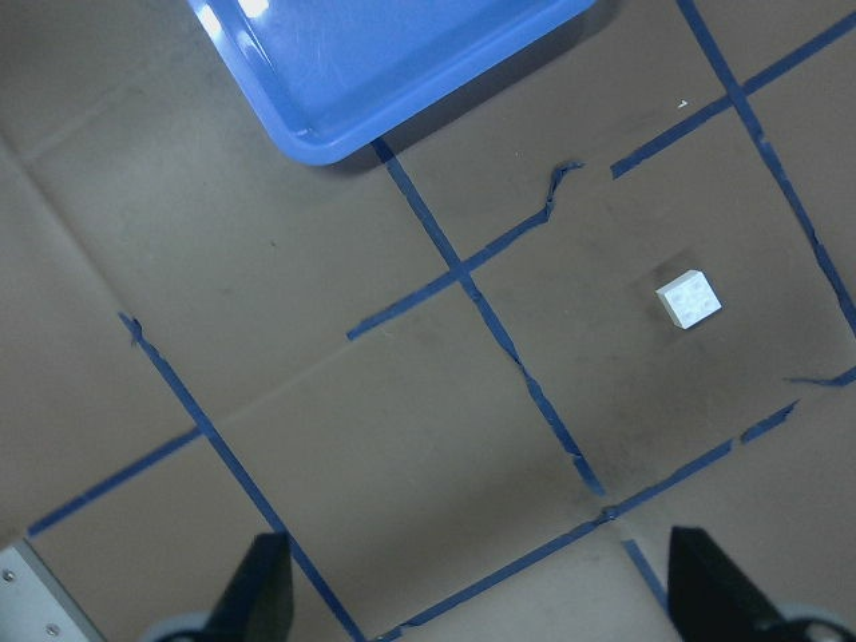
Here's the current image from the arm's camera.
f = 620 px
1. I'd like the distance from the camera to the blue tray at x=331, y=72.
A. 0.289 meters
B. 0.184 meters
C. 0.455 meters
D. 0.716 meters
C
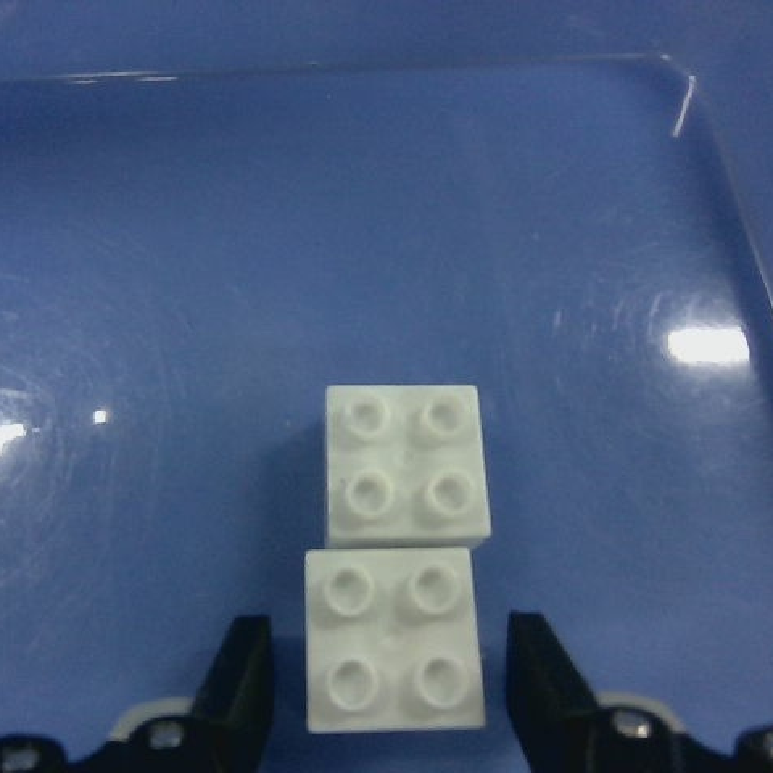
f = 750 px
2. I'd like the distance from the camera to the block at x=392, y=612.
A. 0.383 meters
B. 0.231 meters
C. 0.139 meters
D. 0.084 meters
C
